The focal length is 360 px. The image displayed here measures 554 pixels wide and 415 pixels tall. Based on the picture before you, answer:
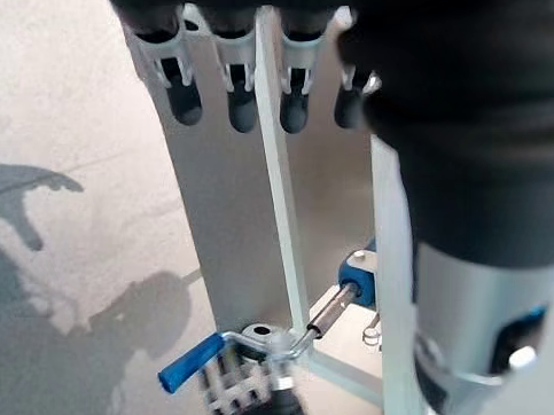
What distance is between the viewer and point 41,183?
52.2cm

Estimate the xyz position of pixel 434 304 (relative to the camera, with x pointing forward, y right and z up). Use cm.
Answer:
(7.6, 3.4, -2.1)

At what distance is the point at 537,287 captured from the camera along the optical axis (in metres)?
0.066

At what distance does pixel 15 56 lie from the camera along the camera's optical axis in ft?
1.609

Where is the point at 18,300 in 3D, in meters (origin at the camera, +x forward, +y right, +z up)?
(0.513, -0.376, -0.137)

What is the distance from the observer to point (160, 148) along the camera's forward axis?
64.2cm

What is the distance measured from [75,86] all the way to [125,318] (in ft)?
1.259

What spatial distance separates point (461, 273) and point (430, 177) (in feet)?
0.068

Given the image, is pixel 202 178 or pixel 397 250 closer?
pixel 397 250

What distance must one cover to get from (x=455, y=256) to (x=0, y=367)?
0.656 meters

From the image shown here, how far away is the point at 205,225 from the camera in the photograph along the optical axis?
735 mm

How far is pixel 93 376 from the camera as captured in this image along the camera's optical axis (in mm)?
600

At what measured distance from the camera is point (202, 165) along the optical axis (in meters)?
0.708

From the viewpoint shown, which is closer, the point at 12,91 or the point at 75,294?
the point at 12,91

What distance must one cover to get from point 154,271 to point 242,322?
0.984 feet

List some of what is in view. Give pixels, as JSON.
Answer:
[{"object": "blue grip", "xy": [193, 361]}]

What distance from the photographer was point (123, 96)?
590 mm

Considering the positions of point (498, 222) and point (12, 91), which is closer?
point (498, 222)
